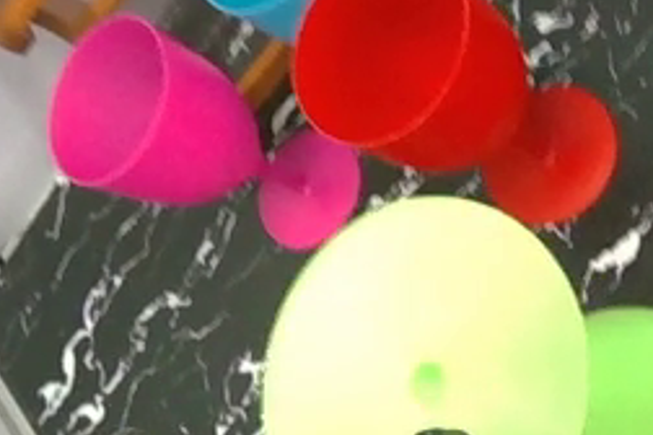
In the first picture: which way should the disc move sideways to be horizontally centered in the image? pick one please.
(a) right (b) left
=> (b) left
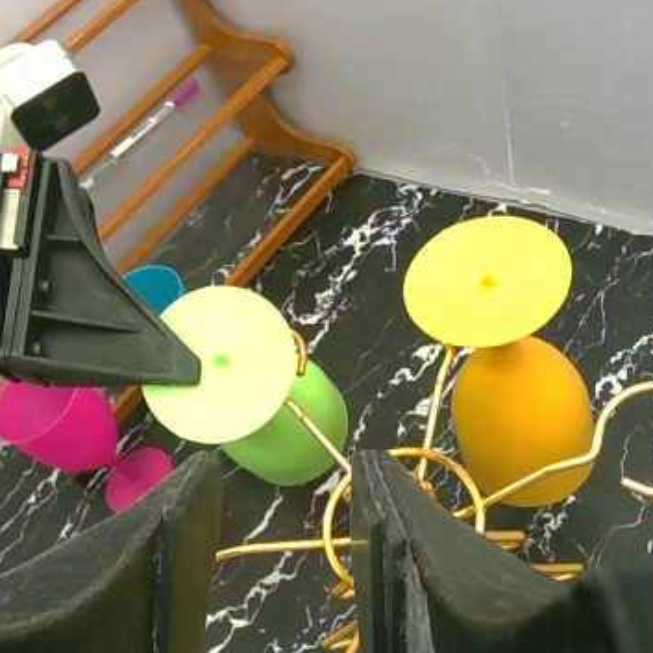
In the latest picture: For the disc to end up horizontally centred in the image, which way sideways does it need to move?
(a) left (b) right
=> (a) left
